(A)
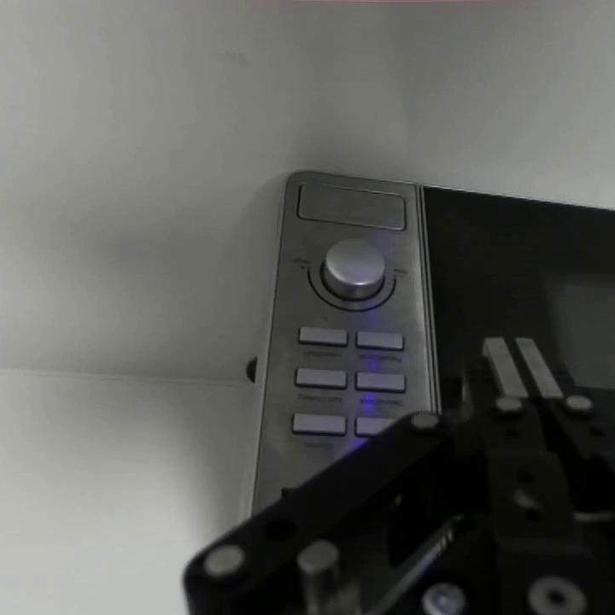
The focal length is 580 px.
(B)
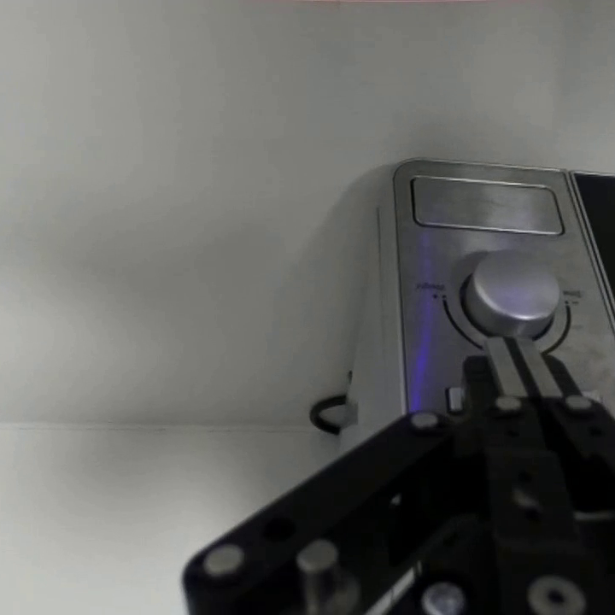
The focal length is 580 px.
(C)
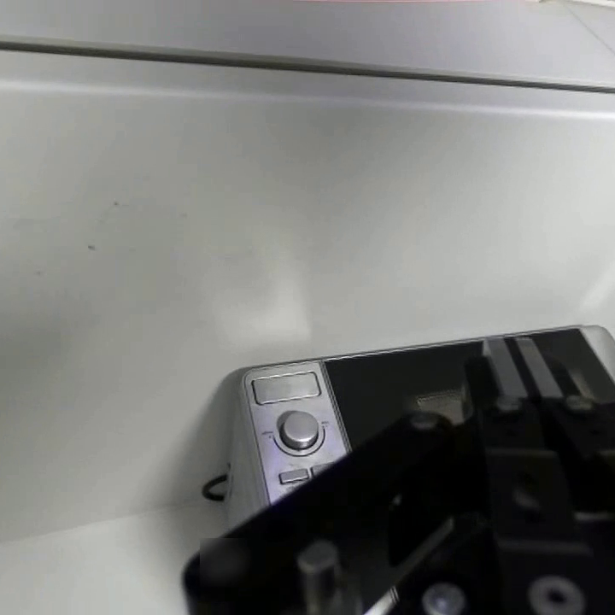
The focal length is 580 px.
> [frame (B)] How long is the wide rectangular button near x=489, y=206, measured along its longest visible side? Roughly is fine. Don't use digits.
Fifty-eight millimetres
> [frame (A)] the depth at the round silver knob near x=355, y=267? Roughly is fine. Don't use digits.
Two hundred eighty-five millimetres
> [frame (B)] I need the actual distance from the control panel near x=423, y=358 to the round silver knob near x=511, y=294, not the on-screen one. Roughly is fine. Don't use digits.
Thirty-six millimetres
